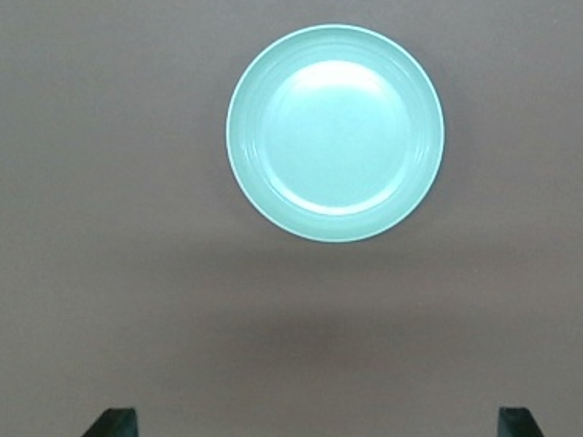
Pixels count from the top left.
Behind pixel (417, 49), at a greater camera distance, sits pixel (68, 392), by eighty-seven millimetres.
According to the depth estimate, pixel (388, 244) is five hundred eighty-seven millimetres from the camera.
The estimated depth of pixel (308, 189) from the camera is five hundred seventy-eight millimetres.
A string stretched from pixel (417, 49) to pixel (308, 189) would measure one hundred sixty-six millimetres.
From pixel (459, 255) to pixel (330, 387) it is one hundred eighty-five millimetres.
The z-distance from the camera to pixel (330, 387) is six hundred seventeen millimetres.
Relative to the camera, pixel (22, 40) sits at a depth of five hundred eighty-two millimetres.
